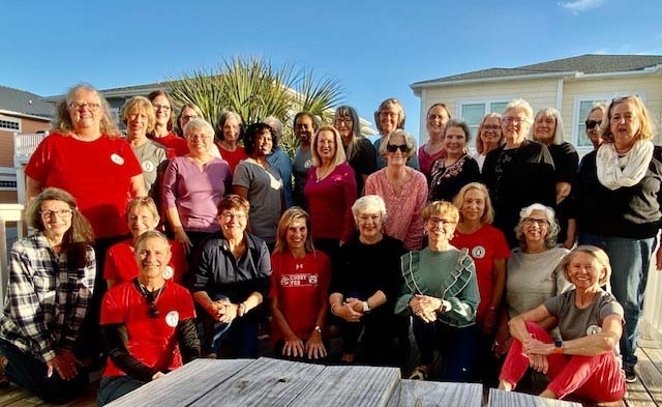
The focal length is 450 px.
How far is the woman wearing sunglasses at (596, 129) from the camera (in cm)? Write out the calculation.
Endpoints: (599, 103), (593, 149)
Actual size ~ 37.1 cm
Apparent size = sqrt((599 - 593)**2 + (149 - 103)**2) = 46 px
Distance from the camera = focal length * actual size / apparent size = 450 * 37.1 / 46 = 362.9 cm
